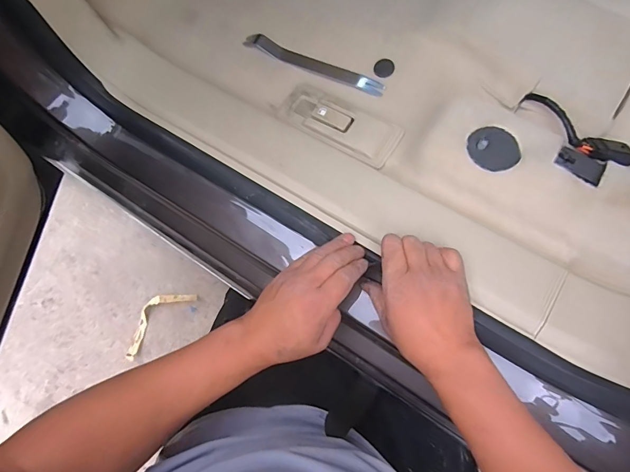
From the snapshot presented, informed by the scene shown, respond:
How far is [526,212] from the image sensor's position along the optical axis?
1.489 ft

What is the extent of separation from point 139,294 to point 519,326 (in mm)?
785

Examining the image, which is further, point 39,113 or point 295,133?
point 39,113

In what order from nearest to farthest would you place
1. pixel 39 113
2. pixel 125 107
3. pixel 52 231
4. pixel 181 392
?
pixel 181 392
pixel 125 107
pixel 39 113
pixel 52 231

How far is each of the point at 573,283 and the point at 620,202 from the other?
0.116m

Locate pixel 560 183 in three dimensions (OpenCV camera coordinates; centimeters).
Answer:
(28.3, -6.0, 45.0)

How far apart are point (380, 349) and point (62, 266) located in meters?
0.782

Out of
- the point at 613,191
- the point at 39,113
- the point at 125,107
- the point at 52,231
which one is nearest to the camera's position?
the point at 613,191

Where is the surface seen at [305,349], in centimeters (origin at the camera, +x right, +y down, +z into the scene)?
(-1.0, 12.1, 41.4)

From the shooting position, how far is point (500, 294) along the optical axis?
1.445ft

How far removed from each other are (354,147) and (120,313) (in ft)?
2.229

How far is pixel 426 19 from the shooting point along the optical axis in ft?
1.836

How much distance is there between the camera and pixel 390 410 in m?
0.545

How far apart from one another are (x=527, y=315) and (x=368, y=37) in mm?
437

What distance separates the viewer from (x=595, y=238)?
0.437 meters

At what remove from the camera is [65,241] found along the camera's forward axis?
940 millimetres

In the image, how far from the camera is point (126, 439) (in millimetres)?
352

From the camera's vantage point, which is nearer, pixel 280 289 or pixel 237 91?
pixel 280 289

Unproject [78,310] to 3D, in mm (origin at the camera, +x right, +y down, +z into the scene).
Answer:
(-541, 171, 894)

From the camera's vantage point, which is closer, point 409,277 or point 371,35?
point 409,277

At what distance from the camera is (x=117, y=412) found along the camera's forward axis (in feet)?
1.176

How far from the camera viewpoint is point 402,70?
1.835 feet

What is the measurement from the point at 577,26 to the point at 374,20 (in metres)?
0.270
